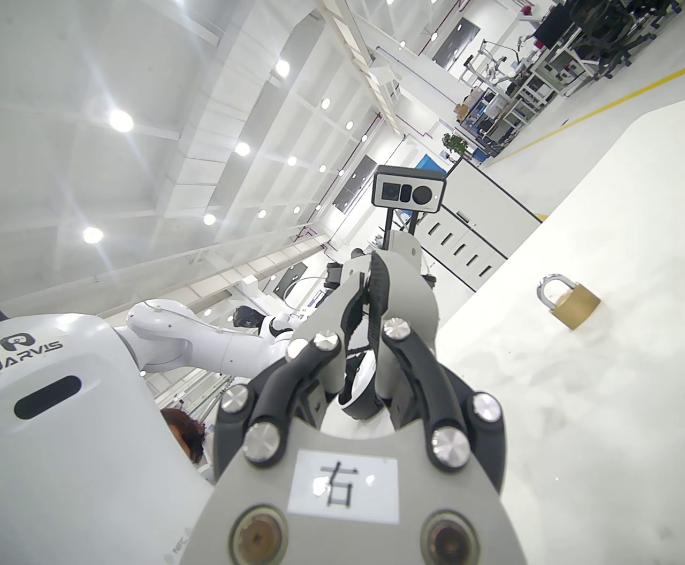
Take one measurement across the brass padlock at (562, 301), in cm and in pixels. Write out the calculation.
True size ≈ 4.3 cm
Edges: (552, 315), (577, 283)
Size in the image = √((577 - 552)² + (315 - 283)²) = 41 px
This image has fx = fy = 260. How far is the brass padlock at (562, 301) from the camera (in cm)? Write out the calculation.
Depth = focal length × true size / size in the image = 260 × 4.3 / 41 = 27.3 cm
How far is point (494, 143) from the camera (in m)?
4.993
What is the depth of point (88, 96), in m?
2.131
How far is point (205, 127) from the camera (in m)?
3.127
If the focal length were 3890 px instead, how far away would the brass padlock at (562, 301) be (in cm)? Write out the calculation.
Depth = focal length × true size / size in the image = 3890 × 4.3 / 41 = 408.0 cm
